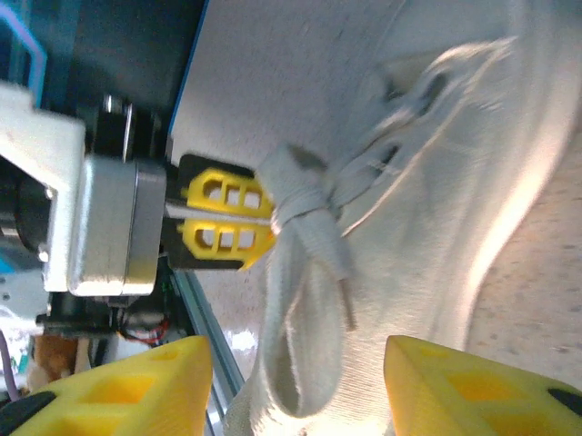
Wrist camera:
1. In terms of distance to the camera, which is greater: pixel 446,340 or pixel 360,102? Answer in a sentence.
Of pixel 446,340 and pixel 360,102, the more distant from the viewpoint is pixel 360,102.
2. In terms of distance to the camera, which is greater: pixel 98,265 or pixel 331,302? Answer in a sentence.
Of pixel 98,265 and pixel 331,302, the more distant from the viewpoint is pixel 331,302.
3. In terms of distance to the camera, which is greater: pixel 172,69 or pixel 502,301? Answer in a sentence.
Of pixel 172,69 and pixel 502,301, the more distant from the viewpoint is pixel 172,69.
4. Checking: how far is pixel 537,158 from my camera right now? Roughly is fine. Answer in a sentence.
From the lens, pixel 537,158 is about 5 inches away.
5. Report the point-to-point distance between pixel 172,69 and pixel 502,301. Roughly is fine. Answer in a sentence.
Going straight from pixel 172,69 to pixel 502,301 covers 26 inches.
